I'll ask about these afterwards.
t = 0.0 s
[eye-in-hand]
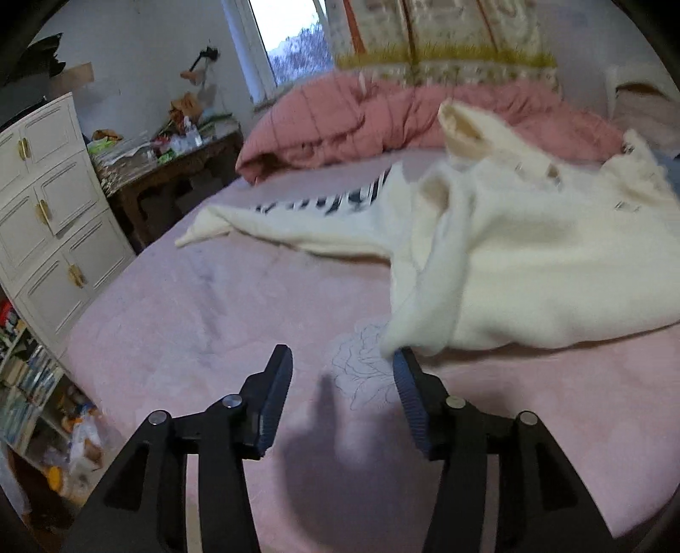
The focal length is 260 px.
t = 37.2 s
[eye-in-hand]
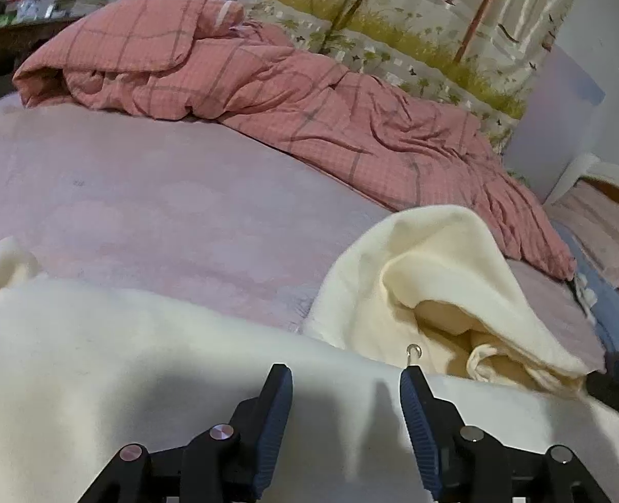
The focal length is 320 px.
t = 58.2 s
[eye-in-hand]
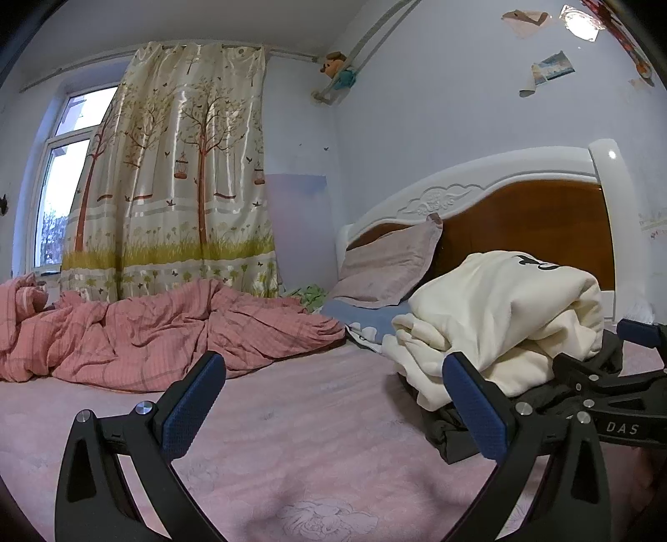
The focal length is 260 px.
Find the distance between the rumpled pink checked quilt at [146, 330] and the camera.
57.7cm
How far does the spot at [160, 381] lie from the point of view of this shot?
39.4cm
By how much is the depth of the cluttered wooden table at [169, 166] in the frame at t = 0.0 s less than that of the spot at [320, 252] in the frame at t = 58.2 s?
51.3cm
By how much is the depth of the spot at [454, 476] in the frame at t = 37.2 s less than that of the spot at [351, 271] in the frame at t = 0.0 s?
19.4cm
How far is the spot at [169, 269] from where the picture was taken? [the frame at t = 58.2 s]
100.3cm
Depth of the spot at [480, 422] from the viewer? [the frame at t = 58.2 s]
6.8cm
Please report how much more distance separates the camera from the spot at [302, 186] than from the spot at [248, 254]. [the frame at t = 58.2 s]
23.0cm
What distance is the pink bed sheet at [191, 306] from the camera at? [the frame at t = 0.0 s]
26.9cm
